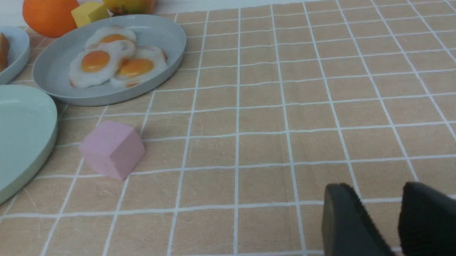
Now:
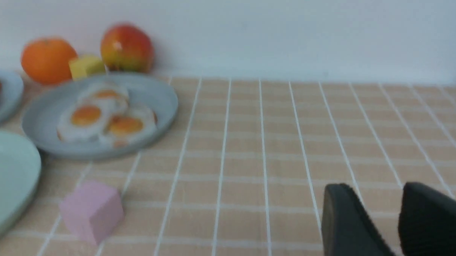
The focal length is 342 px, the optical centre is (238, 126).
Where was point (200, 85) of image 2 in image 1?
[208, 17]
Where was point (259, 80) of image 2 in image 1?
[271, 4]
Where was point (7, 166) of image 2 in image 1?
[26, 117]
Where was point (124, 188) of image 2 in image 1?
[142, 126]
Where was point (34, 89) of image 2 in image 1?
[41, 42]
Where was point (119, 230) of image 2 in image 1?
[142, 165]
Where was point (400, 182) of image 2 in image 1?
[429, 92]
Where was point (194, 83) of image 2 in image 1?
[202, 17]
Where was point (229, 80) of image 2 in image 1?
[238, 8]
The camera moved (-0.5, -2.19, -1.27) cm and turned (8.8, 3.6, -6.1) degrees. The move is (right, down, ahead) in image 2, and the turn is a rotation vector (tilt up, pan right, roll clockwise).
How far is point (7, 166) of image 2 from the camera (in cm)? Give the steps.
In image 1: (26, 117)
Lens distortion: small
With the camera's turn undone = (26, 117) rotated by (-8.8, -3.6, 6.1) degrees = (-6, 146)
Shift in y = 146 - 166 = -20 px
Pixels from centre = 146 - 126 = 20 px
Depth = (focal length × move down - pixels from centre × move ahead) / shift = (342 × (-2.19) - 20 × (-1.27)) / (-20) = (-748.98 - (-25.4)) / (-20) = -723.58 / (-20) = 36.2 cm
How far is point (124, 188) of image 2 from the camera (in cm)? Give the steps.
In image 1: (142, 126)
Lens distortion: small
With the camera's turn undone = (142, 126) rotated by (-8.8, -3.6, 6.1) degrees = (115, 168)
Shift in y = 168 - 188 = -20 px
Pixels from centre = 168 - 126 = 42 px
Depth = (focal length × move down - pixels from centre × move ahead) / shift = (342 × (-2.19) - 42 × (-1.27)) / (-20) = (-748.98 - (-53.34)) / (-20) = -695.64 / (-20) = 34.8 cm
